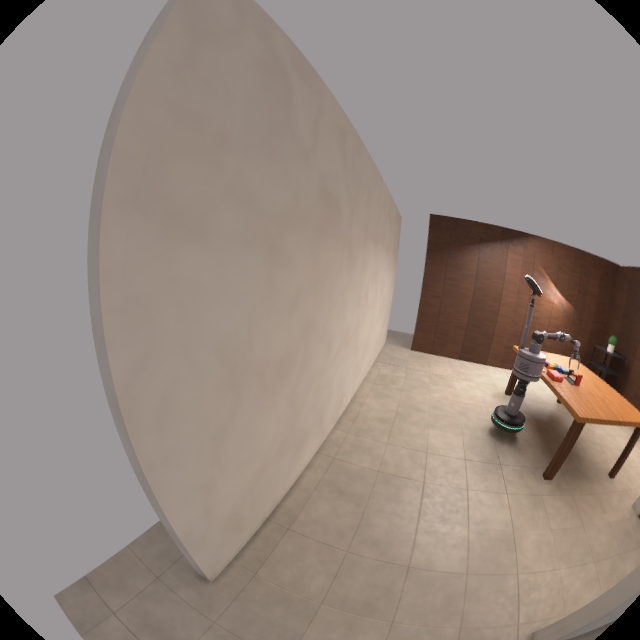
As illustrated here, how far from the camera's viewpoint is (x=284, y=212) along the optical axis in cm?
94.4

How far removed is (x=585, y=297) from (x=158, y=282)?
20.561 ft

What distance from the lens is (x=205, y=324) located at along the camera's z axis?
2.246 feet

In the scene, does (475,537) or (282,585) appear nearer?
(282,585)

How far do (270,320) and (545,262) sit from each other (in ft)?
17.051

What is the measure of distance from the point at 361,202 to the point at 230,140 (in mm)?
1493

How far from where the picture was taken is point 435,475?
5.639 ft

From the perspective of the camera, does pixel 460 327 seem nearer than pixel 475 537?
No

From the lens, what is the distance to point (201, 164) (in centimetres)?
52.8

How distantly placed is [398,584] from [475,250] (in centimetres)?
485.6

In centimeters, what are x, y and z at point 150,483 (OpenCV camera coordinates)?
(-49.0, 47.3, 51.2)

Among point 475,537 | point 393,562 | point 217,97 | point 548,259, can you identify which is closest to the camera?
point 217,97

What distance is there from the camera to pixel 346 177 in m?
1.486

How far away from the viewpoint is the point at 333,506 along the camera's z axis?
56.73 inches

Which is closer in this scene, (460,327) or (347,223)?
(347,223)

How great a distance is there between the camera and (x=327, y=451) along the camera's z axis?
79.60 inches

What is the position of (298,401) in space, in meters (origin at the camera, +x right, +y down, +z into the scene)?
(-0.126, 0.477, 1.434)

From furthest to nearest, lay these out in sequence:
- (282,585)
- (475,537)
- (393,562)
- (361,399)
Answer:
(361,399) > (475,537) > (393,562) > (282,585)

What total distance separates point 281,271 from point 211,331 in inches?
16.48

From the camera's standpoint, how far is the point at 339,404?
7.938 feet

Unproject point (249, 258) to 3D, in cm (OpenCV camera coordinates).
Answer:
(-23.6, -20.6, 81.4)

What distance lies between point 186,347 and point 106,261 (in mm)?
325

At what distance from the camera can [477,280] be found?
13.346 ft
